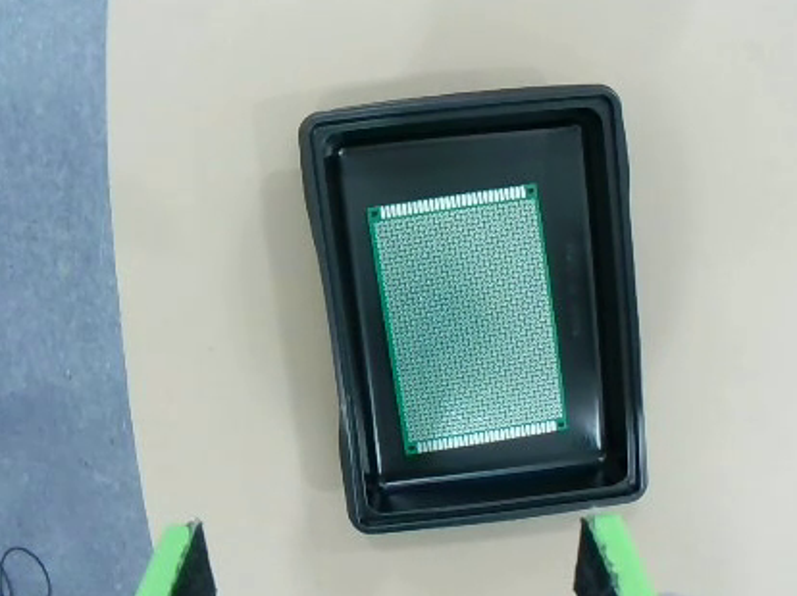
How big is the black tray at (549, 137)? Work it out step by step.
Real size ~ 19.2 cm
Edges: (455, 94), (507, 518)
Size in the image = sqrt((507 - 455)**2 + (518 - 94)**2) = 427 px
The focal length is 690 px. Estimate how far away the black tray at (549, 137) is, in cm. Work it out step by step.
Distance from the camera = focal length * real size / size in the image = 690 * 19.2 / 427 = 31.0 cm
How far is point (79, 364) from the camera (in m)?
1.21
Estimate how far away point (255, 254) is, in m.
0.32
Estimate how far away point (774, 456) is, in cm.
33.4
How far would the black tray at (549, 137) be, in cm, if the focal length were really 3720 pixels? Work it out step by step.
Distance from the camera = focal length * real size / size in the image = 3720 * 19.2 / 427 = 167.3 cm
